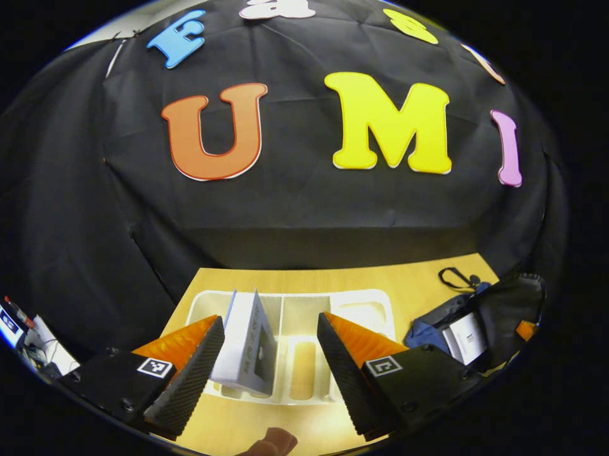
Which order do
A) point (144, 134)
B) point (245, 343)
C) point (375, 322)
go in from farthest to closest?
point (144, 134) > point (375, 322) > point (245, 343)

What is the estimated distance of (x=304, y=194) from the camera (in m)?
0.52

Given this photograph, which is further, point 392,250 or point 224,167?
point 392,250

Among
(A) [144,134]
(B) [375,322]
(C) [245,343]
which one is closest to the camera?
(C) [245,343]

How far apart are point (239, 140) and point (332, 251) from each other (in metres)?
0.44

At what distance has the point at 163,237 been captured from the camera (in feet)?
1.93

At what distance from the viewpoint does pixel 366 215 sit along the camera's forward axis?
0.54m

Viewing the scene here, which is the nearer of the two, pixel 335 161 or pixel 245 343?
pixel 245 343

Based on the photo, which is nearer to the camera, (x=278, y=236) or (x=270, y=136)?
(x=270, y=136)

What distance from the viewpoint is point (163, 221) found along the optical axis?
545 mm

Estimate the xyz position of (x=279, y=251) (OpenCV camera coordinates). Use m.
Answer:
(-0.076, 0.083, 0.606)

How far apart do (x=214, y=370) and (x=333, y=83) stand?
64.1cm

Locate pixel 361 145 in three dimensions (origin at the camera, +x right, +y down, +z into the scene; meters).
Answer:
(0.151, -0.237, 0.458)

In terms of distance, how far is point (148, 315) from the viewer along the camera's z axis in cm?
57.9

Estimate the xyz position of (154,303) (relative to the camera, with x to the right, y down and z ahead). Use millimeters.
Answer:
(-622, 371, 616)

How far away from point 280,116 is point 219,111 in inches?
6.30

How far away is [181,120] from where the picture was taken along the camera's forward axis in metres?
0.39

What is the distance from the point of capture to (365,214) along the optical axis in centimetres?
54.3

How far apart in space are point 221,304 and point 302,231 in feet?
1.03

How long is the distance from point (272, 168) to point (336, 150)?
0.17 metres

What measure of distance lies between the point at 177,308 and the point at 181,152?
1.718 ft

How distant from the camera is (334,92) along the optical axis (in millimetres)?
385

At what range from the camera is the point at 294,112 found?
0.42 m
